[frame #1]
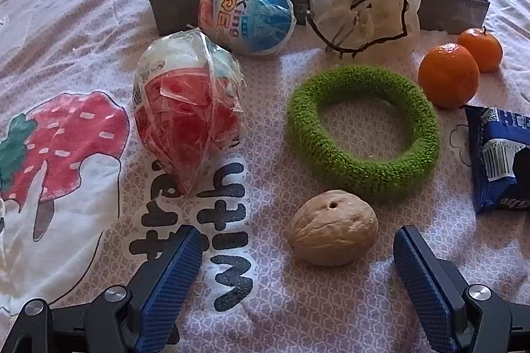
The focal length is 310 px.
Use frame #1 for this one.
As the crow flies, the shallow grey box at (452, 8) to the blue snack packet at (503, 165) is 17 cm.
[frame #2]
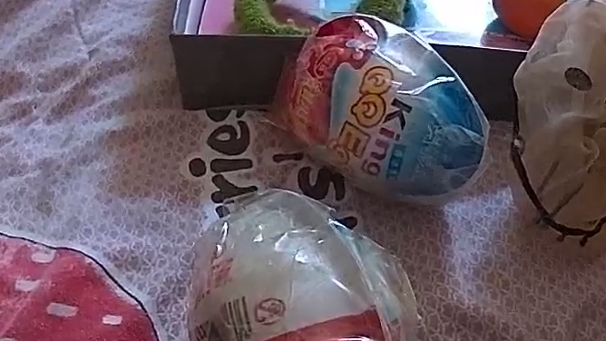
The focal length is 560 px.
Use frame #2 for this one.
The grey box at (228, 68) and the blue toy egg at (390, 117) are 8 cm apart.
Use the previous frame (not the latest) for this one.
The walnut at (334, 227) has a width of 3 cm.
